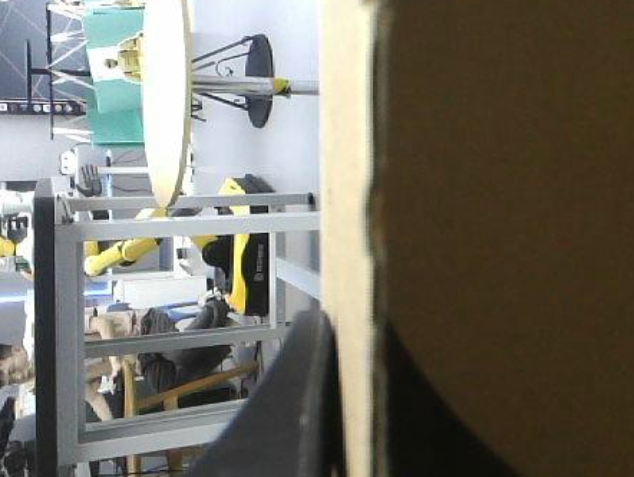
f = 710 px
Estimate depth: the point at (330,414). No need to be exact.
around 0.1 m
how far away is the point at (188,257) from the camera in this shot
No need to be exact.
around 4.1 m
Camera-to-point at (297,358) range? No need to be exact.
around 0.1 m
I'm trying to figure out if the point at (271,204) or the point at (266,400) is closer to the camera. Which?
the point at (266,400)
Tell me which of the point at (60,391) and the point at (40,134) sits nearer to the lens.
the point at (60,391)
